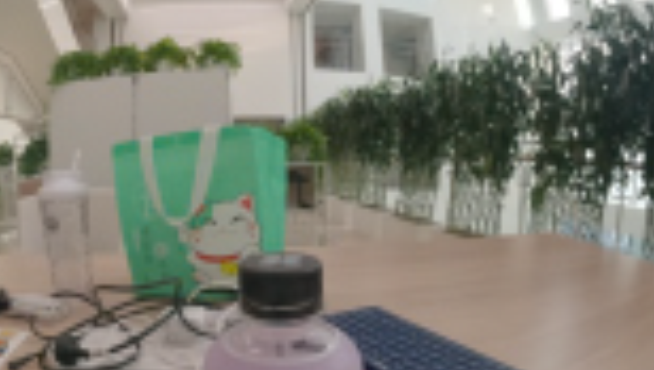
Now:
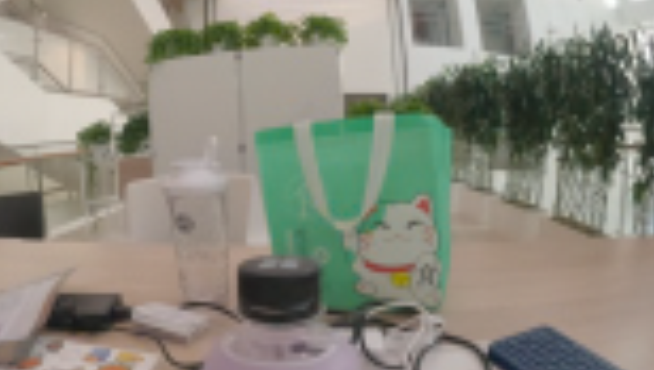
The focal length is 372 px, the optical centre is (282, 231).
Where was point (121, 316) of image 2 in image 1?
[4, 306]
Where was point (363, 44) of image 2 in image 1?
[262, 69]
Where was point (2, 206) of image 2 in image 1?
out of view
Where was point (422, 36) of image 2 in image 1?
[325, 60]
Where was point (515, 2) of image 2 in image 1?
[423, 26]
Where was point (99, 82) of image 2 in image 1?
[6, 103]
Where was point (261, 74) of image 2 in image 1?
[155, 97]
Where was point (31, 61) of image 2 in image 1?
out of view
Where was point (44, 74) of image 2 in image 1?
out of view
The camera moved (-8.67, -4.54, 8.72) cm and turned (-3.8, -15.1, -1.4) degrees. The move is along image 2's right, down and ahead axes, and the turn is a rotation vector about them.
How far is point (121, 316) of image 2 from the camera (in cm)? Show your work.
Same point in image 1: (4, 306)
Lens distortion: too large to triangulate
Depth by eye ~ 48.7 cm
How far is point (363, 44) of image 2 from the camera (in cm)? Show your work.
Same point in image 1: (262, 69)
Lens distortion: too large to triangulate
Depth by eye ~ 684.8 cm
